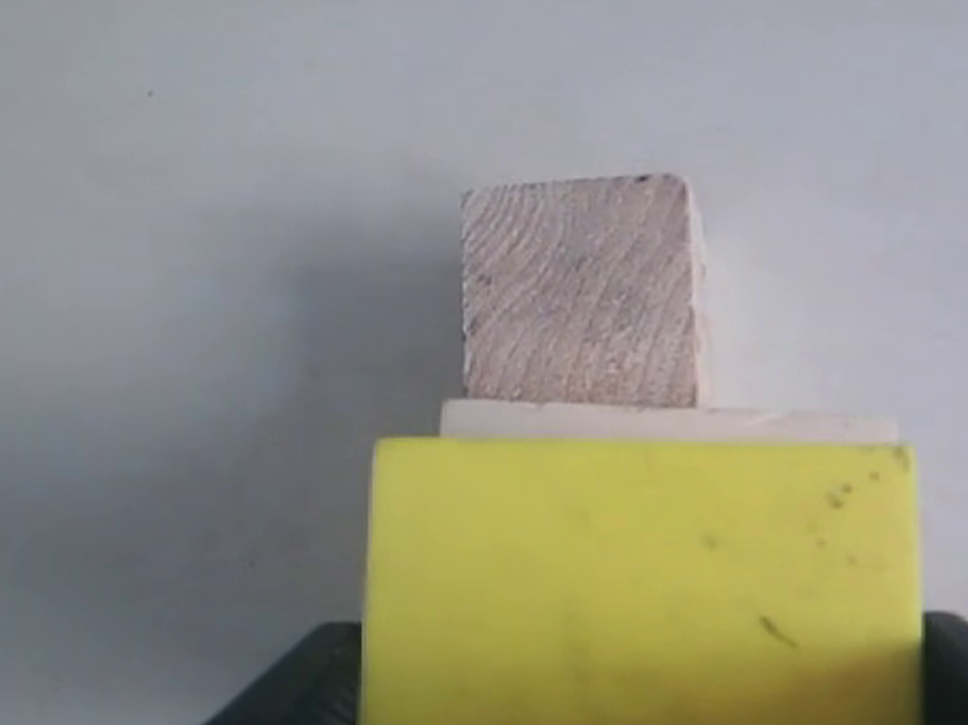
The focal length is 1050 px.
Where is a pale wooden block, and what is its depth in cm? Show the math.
Position in the image: (581, 271)
Endpoints: (465, 294), (699, 290)
Size in the image = sqrt((699 - 465)^2 + (294 - 290)^2) = 234 px
True size: about 5.1 cm
Distance = focal length * true size / size in the image = 1050 * 5.1 / 234 = 22.9 cm
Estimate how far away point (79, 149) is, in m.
0.303
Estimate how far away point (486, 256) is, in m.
0.227
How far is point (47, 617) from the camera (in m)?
0.287
